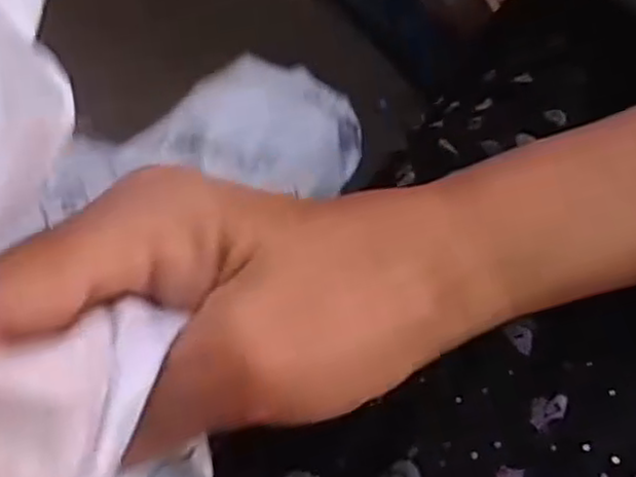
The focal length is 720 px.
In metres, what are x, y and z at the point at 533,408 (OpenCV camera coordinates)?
(0.057, 0.043, 0.198)

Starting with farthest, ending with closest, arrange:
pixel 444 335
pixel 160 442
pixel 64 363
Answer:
pixel 444 335
pixel 160 442
pixel 64 363

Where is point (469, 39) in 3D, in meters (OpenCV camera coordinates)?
(0.166, -0.218, 0.754)

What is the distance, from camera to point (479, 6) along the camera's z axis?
2.418 ft

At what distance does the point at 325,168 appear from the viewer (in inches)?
16.97

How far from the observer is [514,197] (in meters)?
0.191

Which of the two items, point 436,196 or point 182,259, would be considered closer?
point 182,259

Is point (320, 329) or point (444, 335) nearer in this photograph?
point (320, 329)

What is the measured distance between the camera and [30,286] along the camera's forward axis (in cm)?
14.7

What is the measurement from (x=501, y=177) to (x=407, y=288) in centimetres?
4.6

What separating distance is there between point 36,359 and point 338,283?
0.210 ft

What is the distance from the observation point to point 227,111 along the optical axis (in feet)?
1.431

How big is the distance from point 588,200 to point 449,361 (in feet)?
0.190

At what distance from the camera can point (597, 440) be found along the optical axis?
0.193m

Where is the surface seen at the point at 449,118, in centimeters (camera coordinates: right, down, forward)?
(9.2, -8.4, 48.9)

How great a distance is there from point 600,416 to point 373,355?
7.7 centimetres

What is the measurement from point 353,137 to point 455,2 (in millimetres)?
356

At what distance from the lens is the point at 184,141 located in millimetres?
433

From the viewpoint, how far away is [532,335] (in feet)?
0.695

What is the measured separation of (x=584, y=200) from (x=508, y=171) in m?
0.023

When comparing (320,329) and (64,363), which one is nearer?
(64,363)

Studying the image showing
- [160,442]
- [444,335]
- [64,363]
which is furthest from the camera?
[444,335]

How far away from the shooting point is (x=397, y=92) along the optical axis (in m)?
1.012
